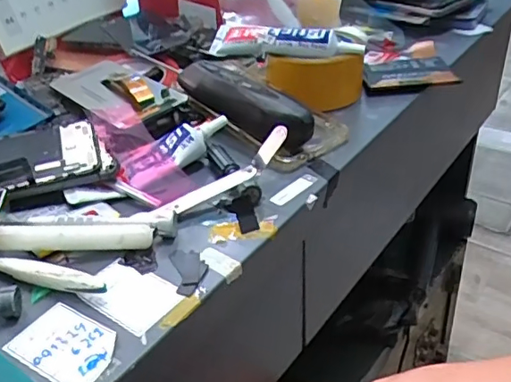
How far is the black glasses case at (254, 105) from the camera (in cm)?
47.1
